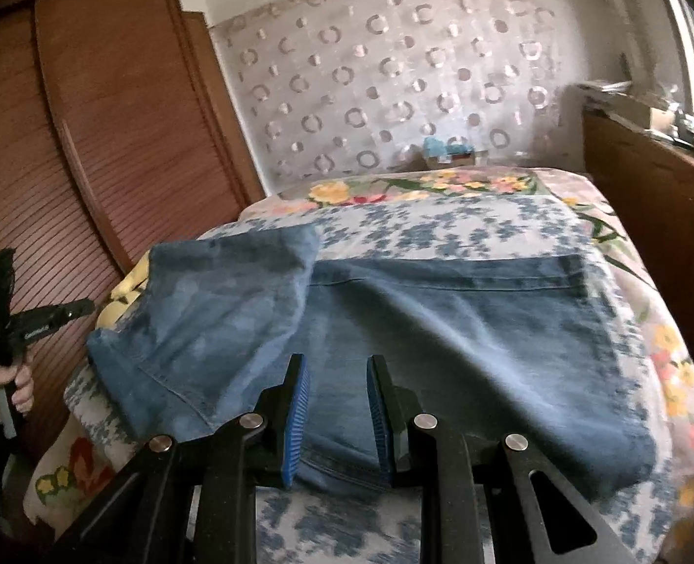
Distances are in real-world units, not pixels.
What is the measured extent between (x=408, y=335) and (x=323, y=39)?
6.953 ft

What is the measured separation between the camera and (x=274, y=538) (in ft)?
0.463

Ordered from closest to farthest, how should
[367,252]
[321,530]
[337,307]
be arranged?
[321,530] → [337,307] → [367,252]

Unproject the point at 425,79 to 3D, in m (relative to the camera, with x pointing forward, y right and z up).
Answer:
(1.592, 0.516, 1.316)

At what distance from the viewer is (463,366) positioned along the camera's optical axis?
208 mm

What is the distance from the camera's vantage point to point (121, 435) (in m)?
0.232

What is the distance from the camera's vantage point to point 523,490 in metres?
0.049

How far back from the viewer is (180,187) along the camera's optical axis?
102.5 cm

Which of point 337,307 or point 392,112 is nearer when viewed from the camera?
point 337,307

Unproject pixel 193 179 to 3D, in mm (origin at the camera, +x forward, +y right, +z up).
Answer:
(1086, -635, 433)

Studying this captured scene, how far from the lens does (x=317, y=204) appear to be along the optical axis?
4.165 ft

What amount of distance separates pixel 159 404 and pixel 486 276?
0.348m

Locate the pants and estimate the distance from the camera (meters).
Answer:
(438, 337), 0.236 meters

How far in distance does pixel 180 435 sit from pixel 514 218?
1.551ft

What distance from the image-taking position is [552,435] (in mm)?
140

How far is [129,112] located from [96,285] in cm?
62.3

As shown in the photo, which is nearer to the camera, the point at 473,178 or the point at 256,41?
the point at 473,178

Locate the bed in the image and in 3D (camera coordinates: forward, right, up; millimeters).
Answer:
[438, 230], at (395, 125, 71)

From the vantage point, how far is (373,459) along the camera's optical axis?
17.0 centimetres
